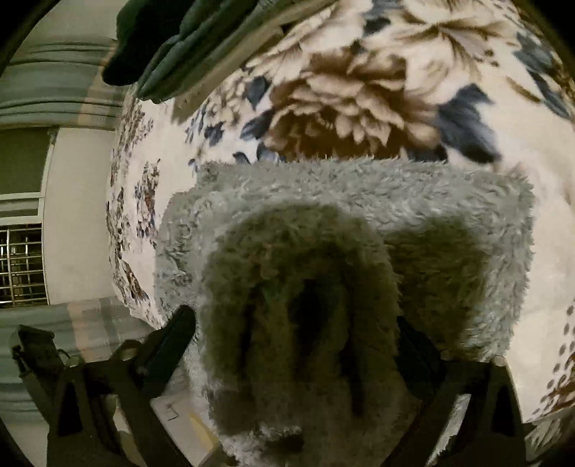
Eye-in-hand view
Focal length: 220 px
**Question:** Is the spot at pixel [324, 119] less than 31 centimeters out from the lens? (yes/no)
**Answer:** Yes.

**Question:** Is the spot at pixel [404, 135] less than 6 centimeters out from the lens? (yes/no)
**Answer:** No.

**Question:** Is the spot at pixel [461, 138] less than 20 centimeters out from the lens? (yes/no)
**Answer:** Yes.

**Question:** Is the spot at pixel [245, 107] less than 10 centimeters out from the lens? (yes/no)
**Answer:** No.

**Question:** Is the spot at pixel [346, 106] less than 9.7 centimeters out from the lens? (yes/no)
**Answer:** No.

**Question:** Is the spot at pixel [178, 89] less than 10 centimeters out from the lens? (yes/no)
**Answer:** No.

